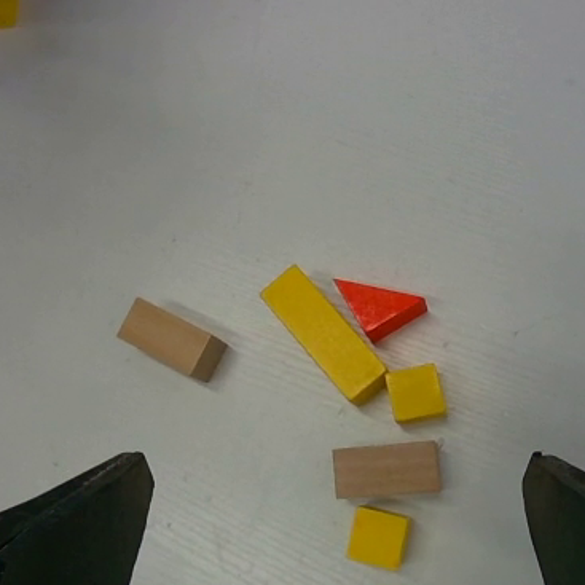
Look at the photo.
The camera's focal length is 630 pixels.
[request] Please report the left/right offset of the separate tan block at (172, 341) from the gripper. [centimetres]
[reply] Left 8.5 centimeters.
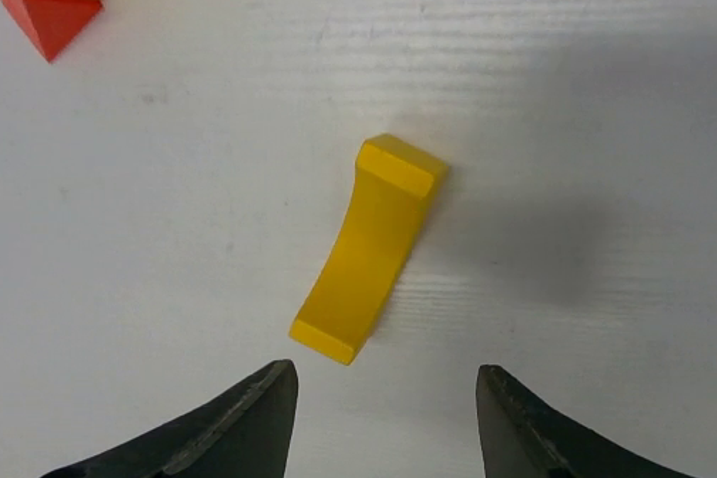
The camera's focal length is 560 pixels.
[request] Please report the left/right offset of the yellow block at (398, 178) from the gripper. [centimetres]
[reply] Right 0.3 centimeters.
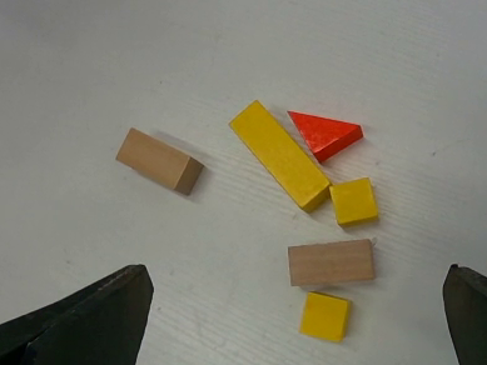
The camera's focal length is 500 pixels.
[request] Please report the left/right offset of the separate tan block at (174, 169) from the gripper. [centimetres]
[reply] Left 7.9 centimeters.
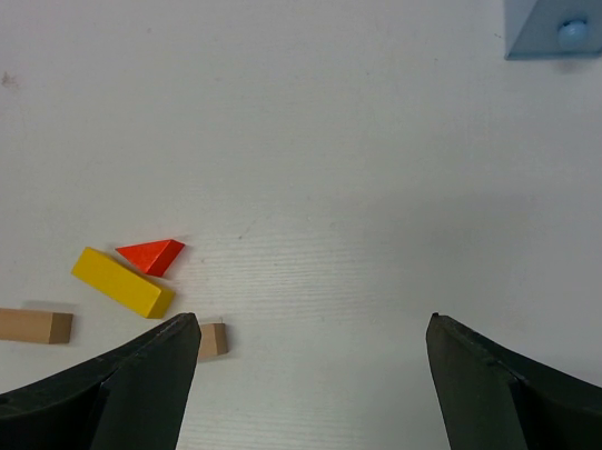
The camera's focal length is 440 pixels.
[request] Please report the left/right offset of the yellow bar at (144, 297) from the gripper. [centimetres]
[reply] Left 12.6 centimeters.
